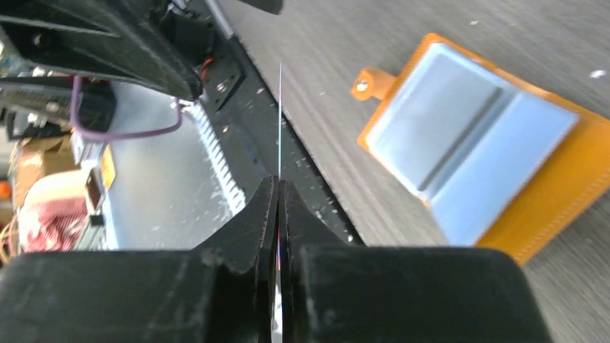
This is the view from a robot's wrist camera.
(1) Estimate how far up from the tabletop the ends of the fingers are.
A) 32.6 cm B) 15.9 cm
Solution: B
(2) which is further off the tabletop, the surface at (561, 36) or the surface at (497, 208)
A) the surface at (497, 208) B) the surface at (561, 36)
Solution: A
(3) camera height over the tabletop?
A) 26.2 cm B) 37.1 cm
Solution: A
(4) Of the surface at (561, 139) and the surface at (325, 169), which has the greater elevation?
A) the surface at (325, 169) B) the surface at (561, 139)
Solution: B
